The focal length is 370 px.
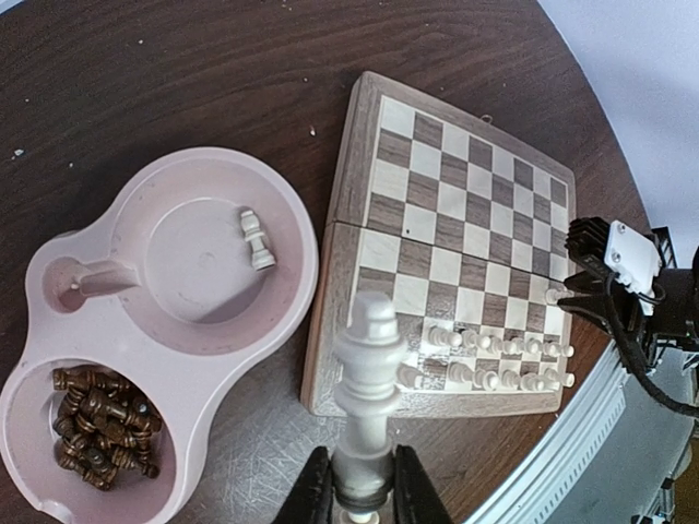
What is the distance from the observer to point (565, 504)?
39.0cm

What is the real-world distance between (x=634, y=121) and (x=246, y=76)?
24.59 inches

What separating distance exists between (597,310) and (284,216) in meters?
0.265

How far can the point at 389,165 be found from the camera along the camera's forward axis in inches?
11.37

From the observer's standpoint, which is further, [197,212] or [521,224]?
[521,224]

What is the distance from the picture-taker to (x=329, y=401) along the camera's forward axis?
25.6 centimetres

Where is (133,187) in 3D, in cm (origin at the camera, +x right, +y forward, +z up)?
(-13.7, 19.1, 5.2)

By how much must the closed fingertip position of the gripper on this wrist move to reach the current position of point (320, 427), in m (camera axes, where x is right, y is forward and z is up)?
(-0.032, 0.183, -0.071)

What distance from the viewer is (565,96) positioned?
0.448 meters

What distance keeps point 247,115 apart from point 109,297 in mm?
177

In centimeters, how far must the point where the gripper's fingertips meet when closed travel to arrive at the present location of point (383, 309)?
4.7

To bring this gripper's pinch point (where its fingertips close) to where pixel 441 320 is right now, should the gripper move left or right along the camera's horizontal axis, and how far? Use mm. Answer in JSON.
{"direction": "right", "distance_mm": 67}

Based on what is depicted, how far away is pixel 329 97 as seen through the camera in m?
0.301

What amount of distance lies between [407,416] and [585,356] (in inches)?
11.55

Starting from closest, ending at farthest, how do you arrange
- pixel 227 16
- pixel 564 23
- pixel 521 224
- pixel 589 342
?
pixel 227 16 < pixel 521 224 < pixel 589 342 < pixel 564 23

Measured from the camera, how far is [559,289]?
36.2cm

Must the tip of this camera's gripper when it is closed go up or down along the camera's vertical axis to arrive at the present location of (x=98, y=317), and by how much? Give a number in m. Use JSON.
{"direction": "up", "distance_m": 0.027}

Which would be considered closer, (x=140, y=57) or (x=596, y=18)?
(x=140, y=57)

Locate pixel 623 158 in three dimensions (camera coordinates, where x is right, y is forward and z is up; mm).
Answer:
(458, 506, 198)

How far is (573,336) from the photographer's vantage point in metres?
0.406

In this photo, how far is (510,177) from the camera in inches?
13.53

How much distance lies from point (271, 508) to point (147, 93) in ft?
1.156

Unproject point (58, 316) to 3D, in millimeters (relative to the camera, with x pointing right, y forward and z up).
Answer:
(-179, 168, -26)

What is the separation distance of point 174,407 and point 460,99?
1.265ft

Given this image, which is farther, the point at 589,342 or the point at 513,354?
the point at 589,342

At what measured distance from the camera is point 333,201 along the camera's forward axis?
0.911ft

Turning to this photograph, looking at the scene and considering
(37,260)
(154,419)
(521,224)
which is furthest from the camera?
(521,224)
